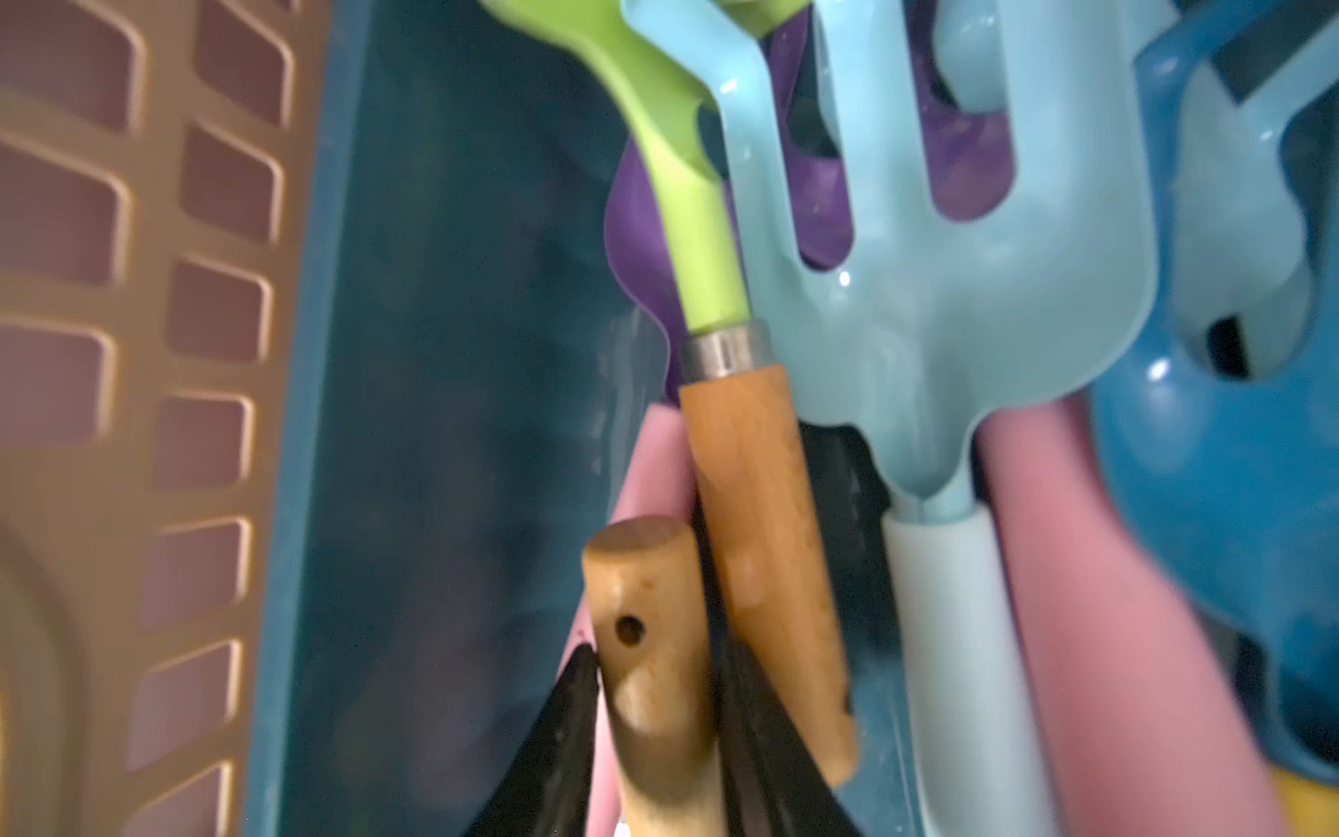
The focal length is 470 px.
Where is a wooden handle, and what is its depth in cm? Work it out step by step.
Position in the image: (755, 489)
Endpoints: (723, 592), (826, 570)
Size in the image = sqrt((826 - 723)^2 + (592 - 570)^2) = 105 px
Actual size ≈ 2.0 cm
Distance from the camera = focal length * actual size / size in the image = 470 * 2.0 / 105 = 9.0 cm
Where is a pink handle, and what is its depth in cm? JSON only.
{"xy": [1151, 748], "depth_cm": 6.6}
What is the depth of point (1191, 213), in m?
0.07
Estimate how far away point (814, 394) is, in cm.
9.7
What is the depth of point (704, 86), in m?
0.10
